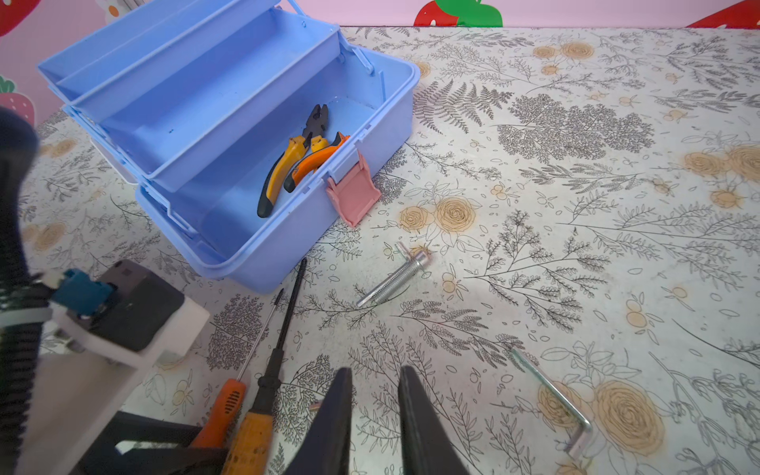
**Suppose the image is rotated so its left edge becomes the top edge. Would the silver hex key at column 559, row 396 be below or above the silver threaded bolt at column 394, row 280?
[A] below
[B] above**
A

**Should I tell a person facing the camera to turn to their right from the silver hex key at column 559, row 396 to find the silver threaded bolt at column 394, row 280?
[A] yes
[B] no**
A

